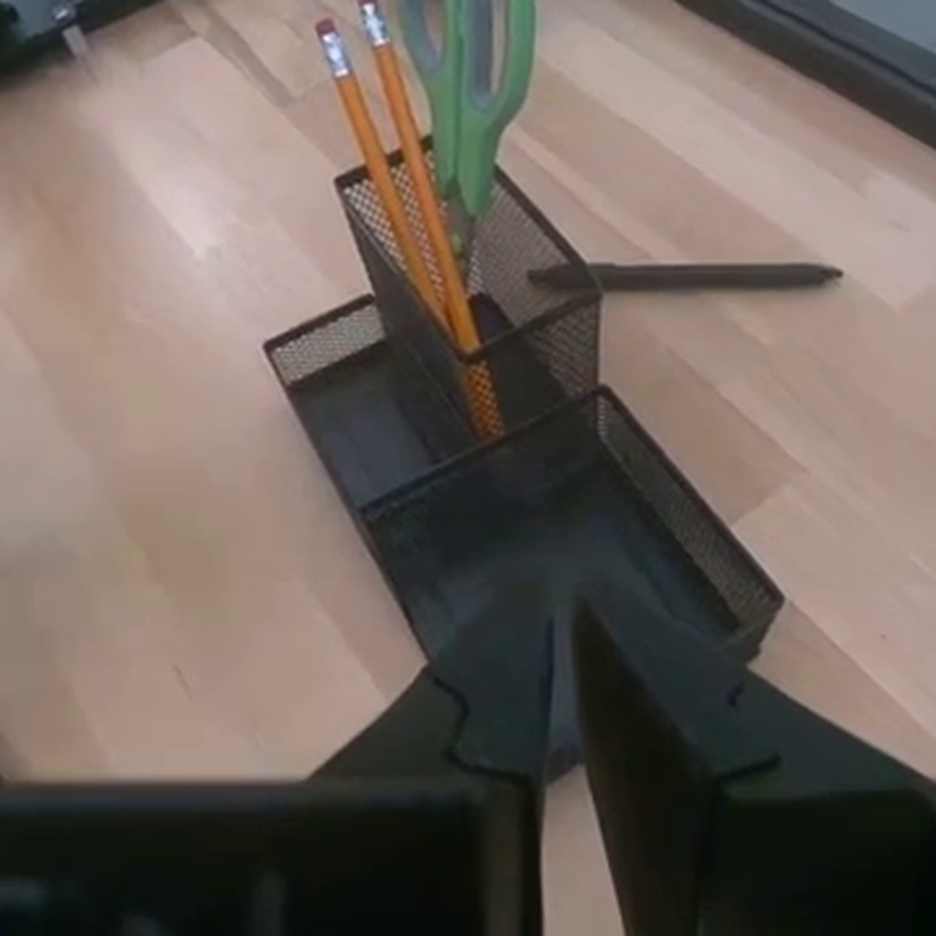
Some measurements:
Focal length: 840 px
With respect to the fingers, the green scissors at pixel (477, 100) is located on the left.
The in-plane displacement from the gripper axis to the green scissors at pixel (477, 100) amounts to 1.7 cm to the left and 7.3 cm up.
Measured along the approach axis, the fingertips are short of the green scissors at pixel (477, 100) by 23.9 cm.
